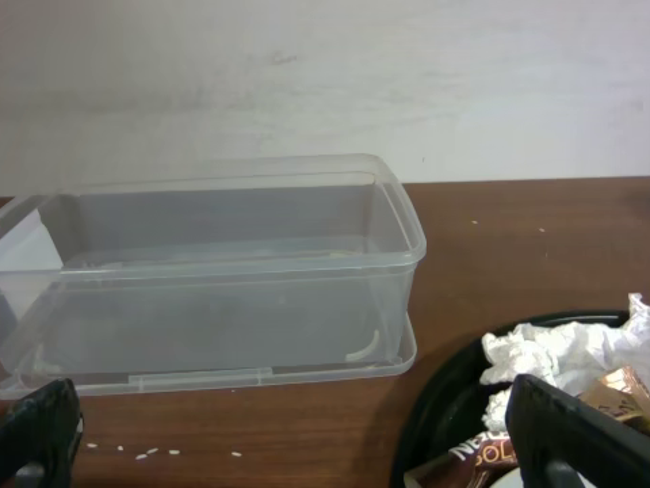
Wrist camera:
Query: How far are the surface at column 100, row 73 and the surface at column 392, row 147 from each other?
(A) 39 centimetres
(B) 57 centimetres
Result: (A)
Query: How far are the surface at column 458, row 256 and the surface at column 190, row 293 from each other?
(A) 55 centimetres
(B) 29 centimetres
Result: (B)
Query: How far are the surface at column 557, row 361 and the surface at column 522, row 49 from each other?
(A) 41 centimetres
(B) 27 centimetres
(C) 63 centimetres
Result: (A)
Query: Could you estimate how far the surface at column 557, row 361 is from the camera?
(A) 30 centimetres
(B) 57 centimetres
Result: (A)
Query: Guess how far the surface at column 604, row 168 is from the lens.
(A) 63 centimetres
(B) 33 centimetres
(C) 18 centimetres
(D) 9 centimetres
Result: (A)
Query: Tell me how far into the scene the surface at column 190, row 293 sits, measured from the camera.
(A) 27 centimetres
(B) 13 centimetres
Result: (A)
Query: does the surface at column 522, row 49 sit further than 100 centimetres away from the lens
(A) Yes
(B) No
Result: (B)
